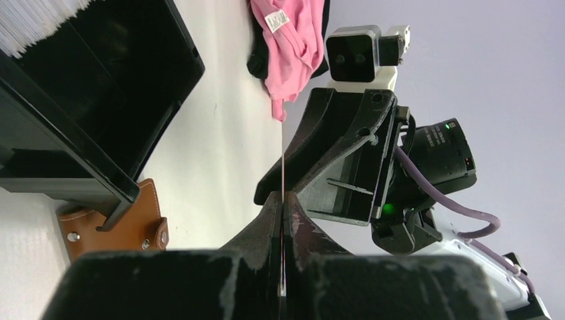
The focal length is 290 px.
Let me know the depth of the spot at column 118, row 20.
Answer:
Approximately 7.6in
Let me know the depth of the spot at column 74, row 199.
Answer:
Approximately 6.9in
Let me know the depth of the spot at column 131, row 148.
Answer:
Approximately 8.0in
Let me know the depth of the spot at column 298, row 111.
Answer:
Approximately 31.3in
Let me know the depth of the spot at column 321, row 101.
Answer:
Approximately 9.0in
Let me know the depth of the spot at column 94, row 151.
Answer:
Approximately 4.9in
